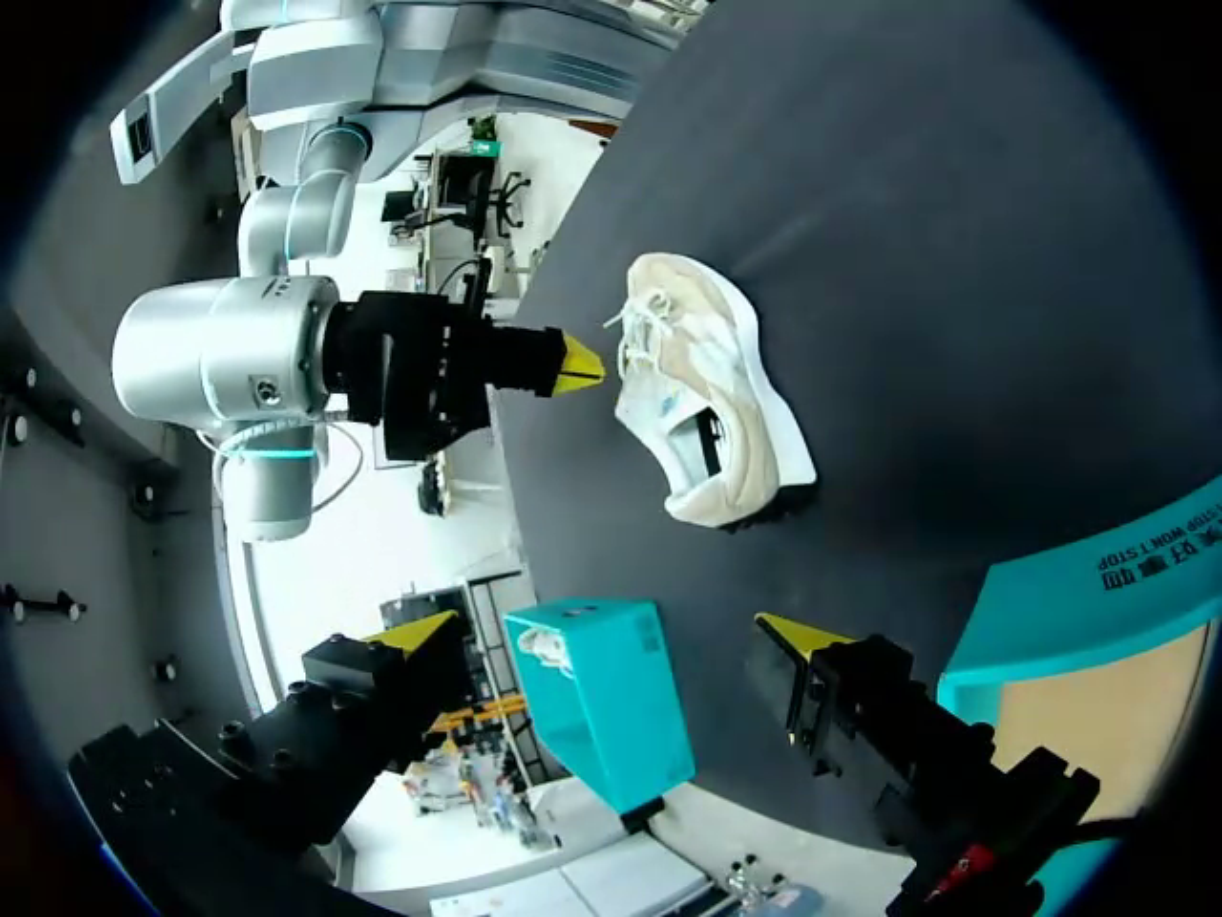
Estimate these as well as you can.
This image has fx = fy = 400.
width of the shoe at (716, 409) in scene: 13.3cm
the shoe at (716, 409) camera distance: 28.5cm
